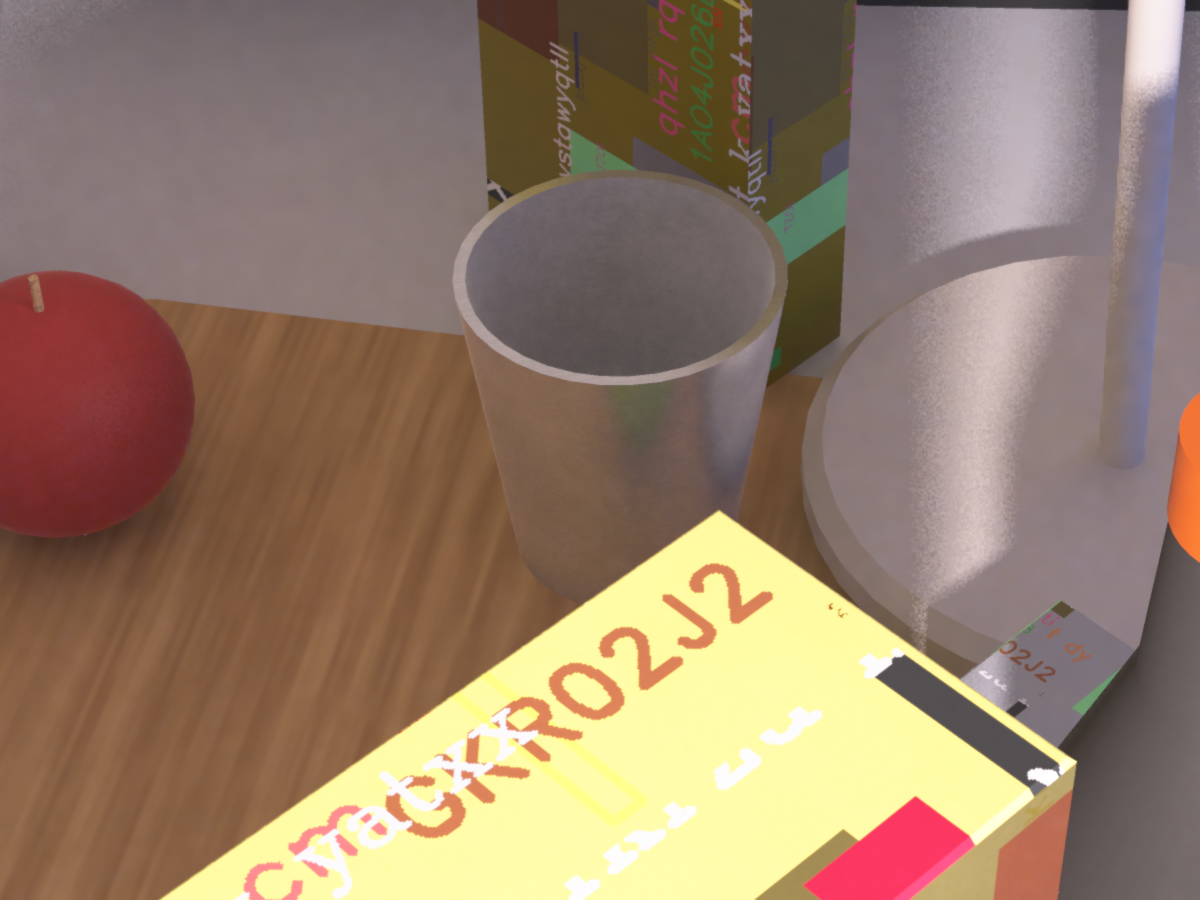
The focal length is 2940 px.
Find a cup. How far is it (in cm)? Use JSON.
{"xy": [618, 313], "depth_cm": 75.7}
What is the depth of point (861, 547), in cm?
73.6
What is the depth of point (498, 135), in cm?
82.2
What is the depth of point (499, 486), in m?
0.780
